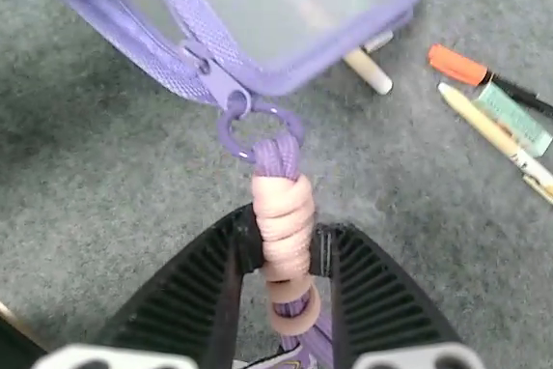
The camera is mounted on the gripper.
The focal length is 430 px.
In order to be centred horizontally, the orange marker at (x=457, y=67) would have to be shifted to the left.
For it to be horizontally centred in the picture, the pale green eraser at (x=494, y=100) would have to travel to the left.
